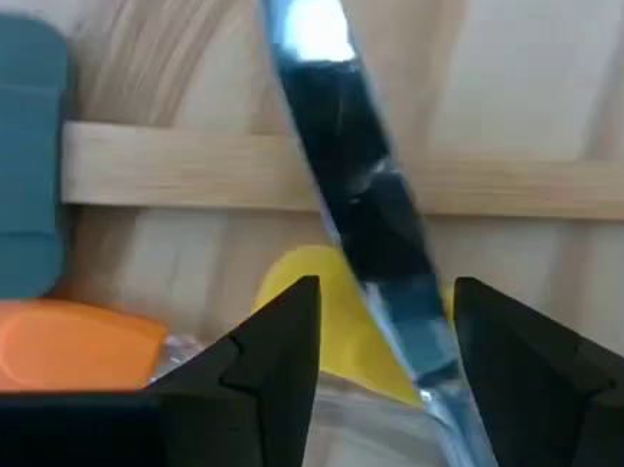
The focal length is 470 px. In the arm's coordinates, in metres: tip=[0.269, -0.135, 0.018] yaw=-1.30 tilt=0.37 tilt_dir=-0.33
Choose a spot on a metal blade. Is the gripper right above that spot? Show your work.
Metal blade: pixel (350, 180)
Spot straight below the gripper: (390, 296)
Error right in the image: about -0.011 m
Error up in the image: about 0.027 m
Image right, in the arm's axes = (cos(yaw), sin(yaw)) = (cos(-1.30), sin(-1.30)) = (0.267, -0.964)
Image up, in the arm's axes = (-sin(yaw), cos(yaw)) = (0.964, 0.267)
Move = error right * image right + error up * image up = -0.011 * (0.267, -0.964) + 0.027 * (0.964, 0.267) = (0.023, 0.018) m
New position = tip + move = (0.269, -0.135) + (0.023, 0.018) = (0.292, -0.117) m
Distance to move = sqrt(0.023^2 + 0.018^2) = 0.029 m
Lined up (within 0.02 m)? 0.029 >= 0.02, so no
